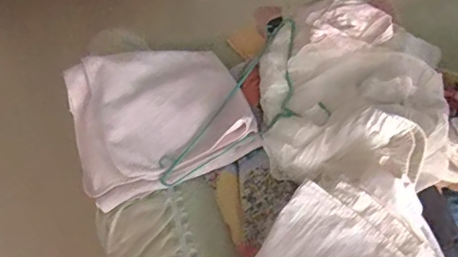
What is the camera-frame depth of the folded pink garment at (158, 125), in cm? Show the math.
Opposite edges: (83, 184), (255, 117)
Real size across the view ≈ 36.7 cm
Size in the image = sqrt((255 - 83)^2 + (184 - 117)^2) = 185 px
Focal length ≈ 490 px
Depth = focal length * real size / size in the image = 490 * 36.7 / 185 = 97.2 cm
